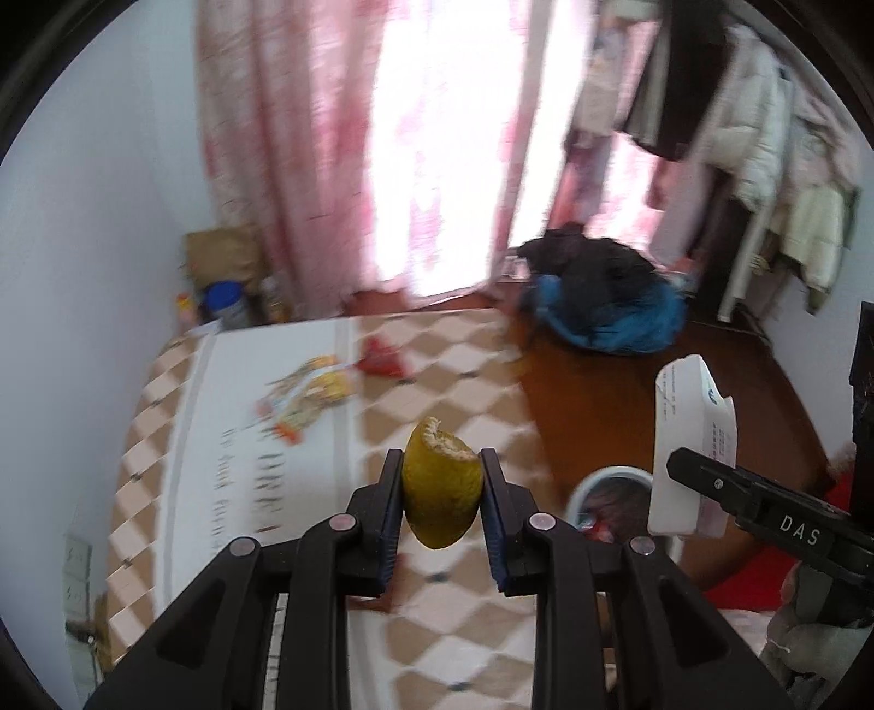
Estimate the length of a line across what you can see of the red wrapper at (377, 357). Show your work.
Actual size ≈ 6.1 cm
Endpoints: (361, 351), (405, 367)
Size in pixels = sqrt((405 - 361)^2 + (367 - 351)^2) = 47 px
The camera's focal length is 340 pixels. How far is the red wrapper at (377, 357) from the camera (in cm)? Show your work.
Distance = focal length * actual size / size in pixels = 340 * 6.1 / 47 = 44.1 cm
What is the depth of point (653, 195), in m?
1.03
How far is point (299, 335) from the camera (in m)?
0.47
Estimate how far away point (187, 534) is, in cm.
26.4
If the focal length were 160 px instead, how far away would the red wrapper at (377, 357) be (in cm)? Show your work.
Distance = focal length * actual size / size in pixels = 160 * 6.1 / 47 = 20.8 cm
